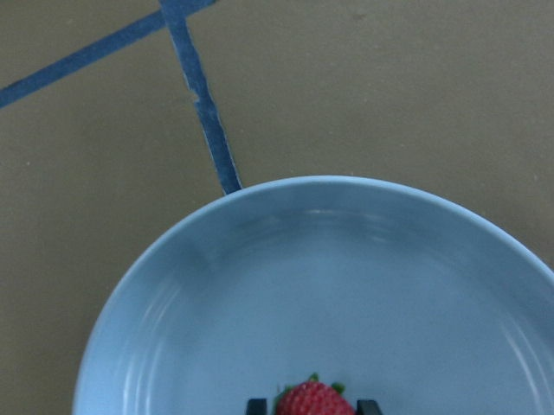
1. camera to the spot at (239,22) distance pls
Around 18.9 centimeters.
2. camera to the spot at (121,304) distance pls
Around 16.4 centimeters.
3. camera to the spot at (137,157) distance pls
Around 19.4 centimeters.
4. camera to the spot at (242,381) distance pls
Around 17.0 centimeters.
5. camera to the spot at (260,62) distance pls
Around 18.5 centimeters.
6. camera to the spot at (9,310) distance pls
Around 20.2 centimeters.
